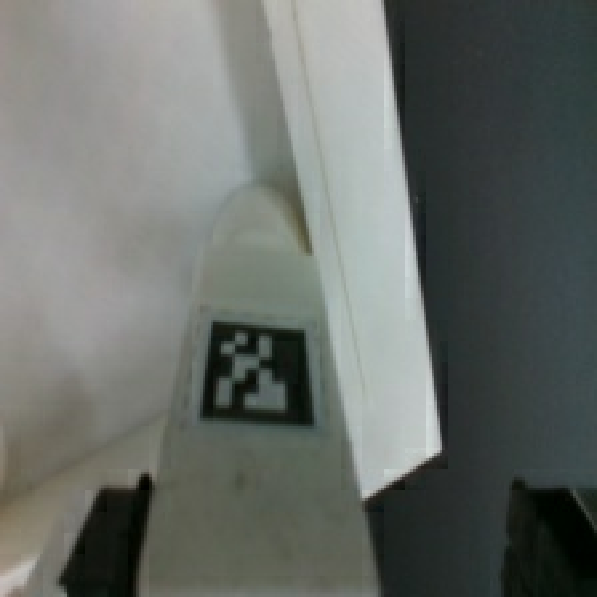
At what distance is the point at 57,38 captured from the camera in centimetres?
12.8

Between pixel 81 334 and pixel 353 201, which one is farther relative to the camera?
pixel 81 334

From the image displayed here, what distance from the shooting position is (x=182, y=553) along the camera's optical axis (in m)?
0.051

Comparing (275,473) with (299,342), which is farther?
(299,342)

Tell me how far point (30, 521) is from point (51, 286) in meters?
0.049

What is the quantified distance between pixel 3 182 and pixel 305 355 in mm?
112

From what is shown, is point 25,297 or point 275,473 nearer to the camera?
point 275,473

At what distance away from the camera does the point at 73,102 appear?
0.435ft

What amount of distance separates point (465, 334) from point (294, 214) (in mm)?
75

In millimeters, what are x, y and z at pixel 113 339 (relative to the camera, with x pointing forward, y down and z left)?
(153, 9, 68)

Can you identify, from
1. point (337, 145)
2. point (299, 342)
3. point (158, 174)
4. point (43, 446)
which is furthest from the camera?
point (43, 446)

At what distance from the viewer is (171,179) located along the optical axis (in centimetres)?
14.1

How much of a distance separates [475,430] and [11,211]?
0.587ft

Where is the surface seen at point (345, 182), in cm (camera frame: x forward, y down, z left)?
(11.8, -1.8, -1.2)

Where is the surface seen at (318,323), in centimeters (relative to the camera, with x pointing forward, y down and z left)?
(9.8, 0.4, -0.4)

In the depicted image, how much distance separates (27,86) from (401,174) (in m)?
0.115

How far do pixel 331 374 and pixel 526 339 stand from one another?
116mm

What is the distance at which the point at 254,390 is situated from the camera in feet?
0.266

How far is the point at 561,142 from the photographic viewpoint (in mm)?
150

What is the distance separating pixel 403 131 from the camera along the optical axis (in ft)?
0.475

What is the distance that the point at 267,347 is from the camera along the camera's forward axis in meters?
0.090

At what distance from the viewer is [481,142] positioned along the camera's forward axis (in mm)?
148

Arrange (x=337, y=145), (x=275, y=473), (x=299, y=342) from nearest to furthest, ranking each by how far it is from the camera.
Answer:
(x=275, y=473) → (x=299, y=342) → (x=337, y=145)
